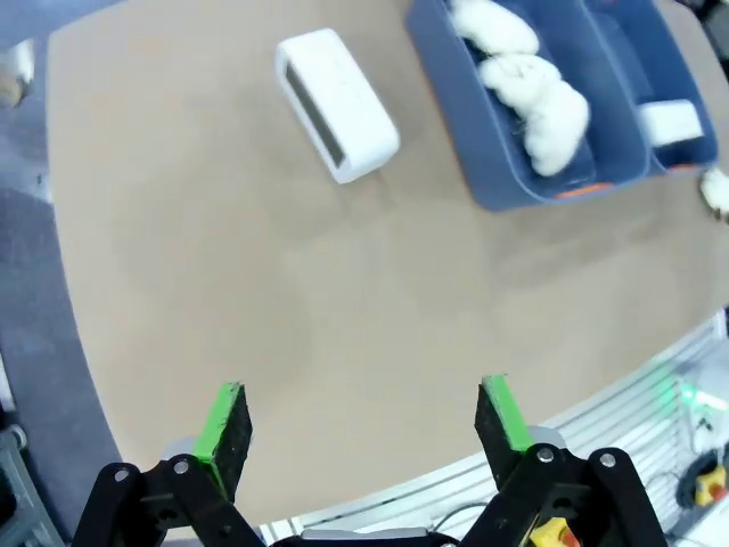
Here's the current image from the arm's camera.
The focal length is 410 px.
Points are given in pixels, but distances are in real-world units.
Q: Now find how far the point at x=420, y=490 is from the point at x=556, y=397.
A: 24.9 centimetres
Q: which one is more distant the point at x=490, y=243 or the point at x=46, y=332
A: The point at x=46, y=332
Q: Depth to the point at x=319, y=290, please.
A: 37.7 centimetres
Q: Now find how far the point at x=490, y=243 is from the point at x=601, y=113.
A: 21.4 centimetres
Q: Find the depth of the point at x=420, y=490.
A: 54.2 centimetres
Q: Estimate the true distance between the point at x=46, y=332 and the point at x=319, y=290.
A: 108.5 centimetres
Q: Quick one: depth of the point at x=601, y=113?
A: 39.9 centimetres
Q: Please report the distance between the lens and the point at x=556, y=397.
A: 42.6 centimetres
